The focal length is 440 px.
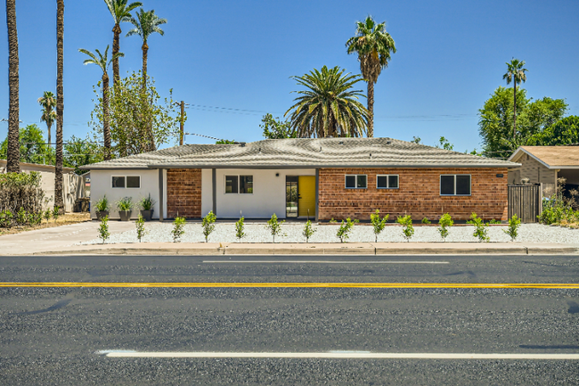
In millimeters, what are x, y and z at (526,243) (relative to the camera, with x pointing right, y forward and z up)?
(7254, 13523, -1551)

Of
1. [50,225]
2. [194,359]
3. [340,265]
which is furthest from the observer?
[50,225]

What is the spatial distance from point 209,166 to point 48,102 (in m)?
67.6

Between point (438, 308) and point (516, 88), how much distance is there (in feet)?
204

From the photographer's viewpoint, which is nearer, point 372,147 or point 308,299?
point 308,299

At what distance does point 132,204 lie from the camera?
919 inches

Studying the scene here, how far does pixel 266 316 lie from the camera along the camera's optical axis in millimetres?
5969

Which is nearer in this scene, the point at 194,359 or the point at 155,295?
the point at 194,359

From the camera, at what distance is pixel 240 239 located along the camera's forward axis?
14914 mm

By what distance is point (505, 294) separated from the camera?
284 inches

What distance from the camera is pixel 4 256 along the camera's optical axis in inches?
475

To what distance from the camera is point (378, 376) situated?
160 inches

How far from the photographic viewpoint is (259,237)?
15.6 m

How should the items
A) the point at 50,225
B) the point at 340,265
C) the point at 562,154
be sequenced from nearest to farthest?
the point at 340,265 → the point at 50,225 → the point at 562,154

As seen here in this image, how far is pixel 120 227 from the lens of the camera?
19.6m

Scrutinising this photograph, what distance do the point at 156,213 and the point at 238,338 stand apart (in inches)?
760

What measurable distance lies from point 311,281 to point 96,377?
4812 millimetres

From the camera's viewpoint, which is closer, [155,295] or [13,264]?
[155,295]

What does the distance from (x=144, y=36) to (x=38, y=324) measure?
38854 mm

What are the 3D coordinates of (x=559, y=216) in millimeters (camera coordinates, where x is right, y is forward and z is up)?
(12427, 20344, -1065)

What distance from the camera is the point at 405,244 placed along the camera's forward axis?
1339 cm

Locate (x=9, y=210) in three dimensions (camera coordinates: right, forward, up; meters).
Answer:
(-11.72, 18.52, -0.75)

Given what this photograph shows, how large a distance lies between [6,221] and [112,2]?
2229cm
